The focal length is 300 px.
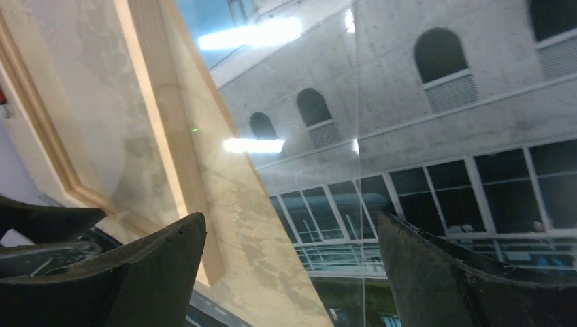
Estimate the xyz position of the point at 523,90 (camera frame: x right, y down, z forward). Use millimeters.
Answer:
(77, -26, 98)

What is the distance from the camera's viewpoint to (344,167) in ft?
0.498

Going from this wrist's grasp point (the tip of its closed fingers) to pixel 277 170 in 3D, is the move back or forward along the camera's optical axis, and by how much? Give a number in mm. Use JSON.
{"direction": "forward", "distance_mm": 31}

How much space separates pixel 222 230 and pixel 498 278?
0.224 m

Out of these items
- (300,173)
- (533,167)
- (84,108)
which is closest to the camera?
(533,167)

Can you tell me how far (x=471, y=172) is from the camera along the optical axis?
11.8 centimetres

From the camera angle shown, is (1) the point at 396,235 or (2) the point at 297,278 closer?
(1) the point at 396,235

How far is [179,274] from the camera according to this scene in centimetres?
11.2

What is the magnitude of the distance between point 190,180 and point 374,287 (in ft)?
0.507

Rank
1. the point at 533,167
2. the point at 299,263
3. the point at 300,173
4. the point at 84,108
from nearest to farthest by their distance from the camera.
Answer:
1. the point at 533,167
2. the point at 300,173
3. the point at 299,263
4. the point at 84,108

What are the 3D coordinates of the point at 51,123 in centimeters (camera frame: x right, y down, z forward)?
(-33.6, -6.1, 40.4)

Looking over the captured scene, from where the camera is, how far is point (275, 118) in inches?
6.43

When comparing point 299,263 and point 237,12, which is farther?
point 299,263

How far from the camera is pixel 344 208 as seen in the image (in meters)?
0.163

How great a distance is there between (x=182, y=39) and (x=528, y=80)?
0.176 meters

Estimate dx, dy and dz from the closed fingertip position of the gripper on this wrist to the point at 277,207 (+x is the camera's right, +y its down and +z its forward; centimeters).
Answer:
(-0.9, 0.0, 4.5)

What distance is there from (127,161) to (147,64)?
0.525 ft

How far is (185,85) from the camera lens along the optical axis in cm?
20.3

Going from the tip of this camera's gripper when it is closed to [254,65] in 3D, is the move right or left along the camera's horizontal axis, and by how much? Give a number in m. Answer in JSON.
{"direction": "left", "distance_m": 0.019}

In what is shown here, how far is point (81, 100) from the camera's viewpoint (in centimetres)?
31.6

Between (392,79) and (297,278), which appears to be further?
(297,278)

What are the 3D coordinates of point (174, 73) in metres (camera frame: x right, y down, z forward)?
(-0.082, -0.065, 0.203)

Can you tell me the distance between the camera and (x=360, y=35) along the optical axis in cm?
11.9

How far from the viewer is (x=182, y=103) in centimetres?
21.2

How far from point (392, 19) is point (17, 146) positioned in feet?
2.507

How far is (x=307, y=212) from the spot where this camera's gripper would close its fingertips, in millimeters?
34
